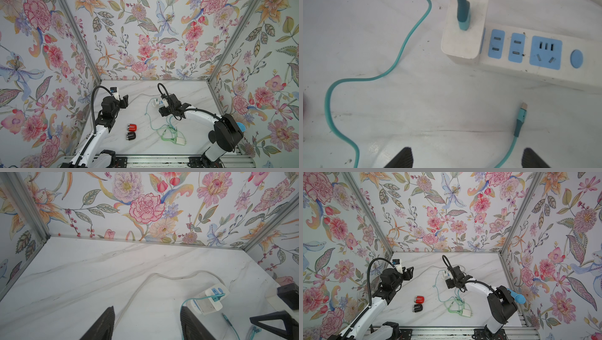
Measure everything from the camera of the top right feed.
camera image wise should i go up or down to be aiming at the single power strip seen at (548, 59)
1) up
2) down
1)
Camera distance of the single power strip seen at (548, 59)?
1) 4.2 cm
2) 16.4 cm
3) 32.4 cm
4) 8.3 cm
2)
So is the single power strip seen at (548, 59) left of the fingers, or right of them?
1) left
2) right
2)
